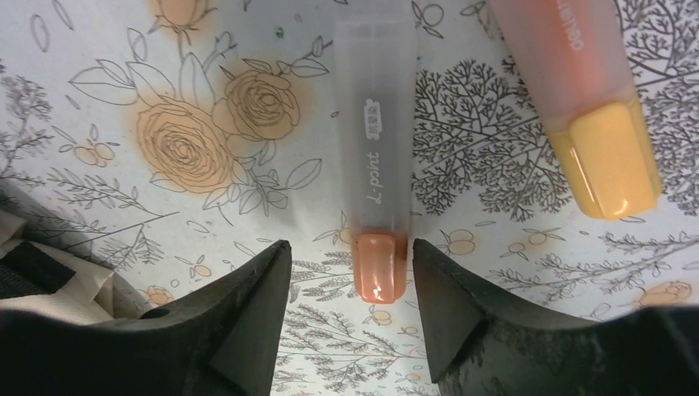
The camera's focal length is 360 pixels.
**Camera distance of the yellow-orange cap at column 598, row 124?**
0.095 m

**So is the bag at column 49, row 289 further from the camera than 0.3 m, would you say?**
no

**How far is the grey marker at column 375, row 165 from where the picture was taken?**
0.119 m

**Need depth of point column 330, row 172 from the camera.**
0.139 m

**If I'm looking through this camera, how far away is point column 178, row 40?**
0.115 m

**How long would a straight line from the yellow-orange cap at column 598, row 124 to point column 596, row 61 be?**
0.017 m

